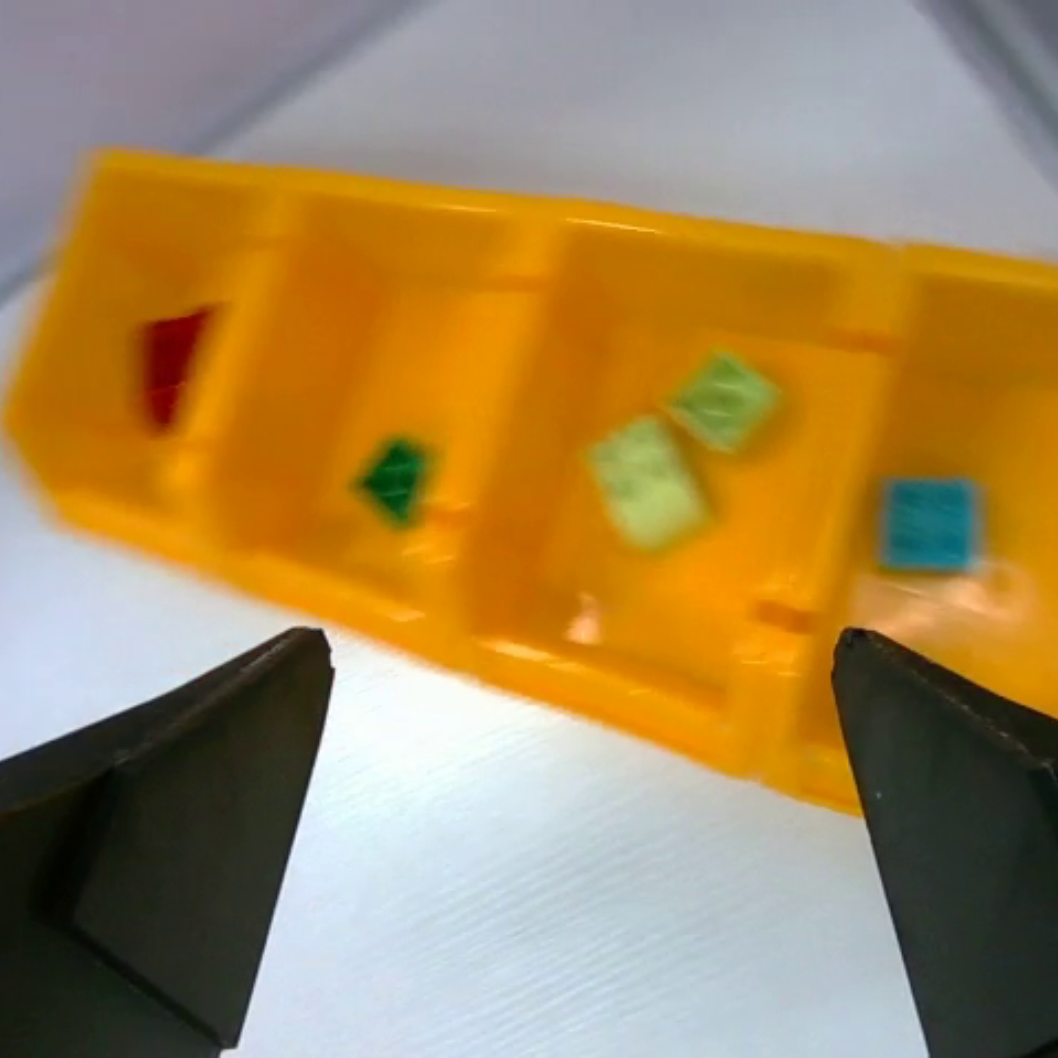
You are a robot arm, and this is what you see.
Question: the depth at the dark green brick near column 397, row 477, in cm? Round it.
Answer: 37 centimetres

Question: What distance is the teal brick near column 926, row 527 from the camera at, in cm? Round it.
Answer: 31 centimetres

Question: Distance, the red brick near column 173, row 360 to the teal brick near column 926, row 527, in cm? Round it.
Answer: 34 centimetres

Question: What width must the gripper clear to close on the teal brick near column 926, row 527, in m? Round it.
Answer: 0.03 metres

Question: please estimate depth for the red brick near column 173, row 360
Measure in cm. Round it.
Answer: 40 centimetres

